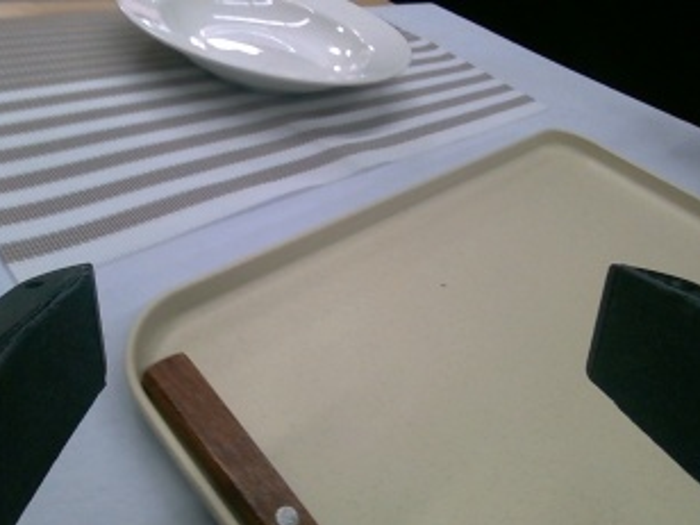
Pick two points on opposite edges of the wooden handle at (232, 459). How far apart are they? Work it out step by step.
Physical size ≈ 1.5 cm
Opposite edges: (209, 477), (255, 443)
Size in the image = sqrt((255 - 209)^2 + (477 - 443)^2) = 57 px
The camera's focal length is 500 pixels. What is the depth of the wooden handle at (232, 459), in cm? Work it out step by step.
Depth = focal length * physical size / size in the image = 500 * 1.5 / 57 = 13.2 cm
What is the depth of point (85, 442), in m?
0.149
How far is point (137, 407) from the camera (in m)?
0.160
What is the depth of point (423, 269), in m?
0.236
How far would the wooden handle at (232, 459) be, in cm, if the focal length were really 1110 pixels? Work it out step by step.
Depth = focal length * physical size / size in the image = 1110 * 1.5 / 57 = 29.2 cm
